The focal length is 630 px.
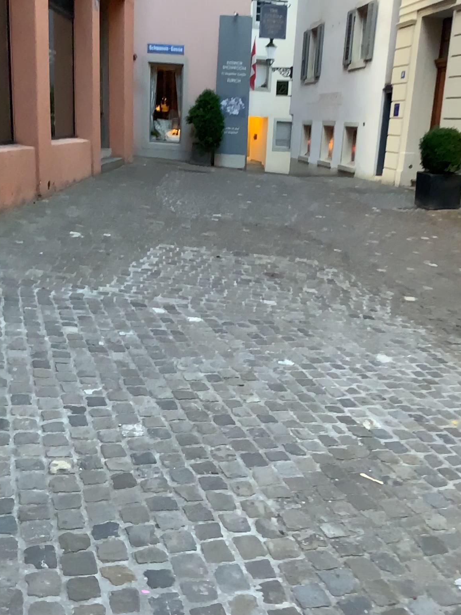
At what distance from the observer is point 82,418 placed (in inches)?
100

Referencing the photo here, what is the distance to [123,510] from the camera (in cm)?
202

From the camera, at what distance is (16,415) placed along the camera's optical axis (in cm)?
249

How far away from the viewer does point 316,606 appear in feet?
5.71

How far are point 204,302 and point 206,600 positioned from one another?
2798mm

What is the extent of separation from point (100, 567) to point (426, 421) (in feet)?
5.98

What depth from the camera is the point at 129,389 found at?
289 cm

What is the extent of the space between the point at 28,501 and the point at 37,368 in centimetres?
105

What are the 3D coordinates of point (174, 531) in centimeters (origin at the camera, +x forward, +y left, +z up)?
(196, 17, -68)

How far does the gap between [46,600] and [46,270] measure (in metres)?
3.26

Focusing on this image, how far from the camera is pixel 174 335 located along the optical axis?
3673mm

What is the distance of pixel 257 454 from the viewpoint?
8.21ft

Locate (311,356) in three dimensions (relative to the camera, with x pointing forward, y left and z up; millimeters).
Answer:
(3675, -467, -284)

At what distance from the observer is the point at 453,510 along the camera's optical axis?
2305 millimetres

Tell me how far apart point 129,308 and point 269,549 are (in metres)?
2.32

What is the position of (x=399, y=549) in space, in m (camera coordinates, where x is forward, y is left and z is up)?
(2.04, -0.54, -0.77)

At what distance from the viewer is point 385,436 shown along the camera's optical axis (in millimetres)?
2819

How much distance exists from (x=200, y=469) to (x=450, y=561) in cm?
89
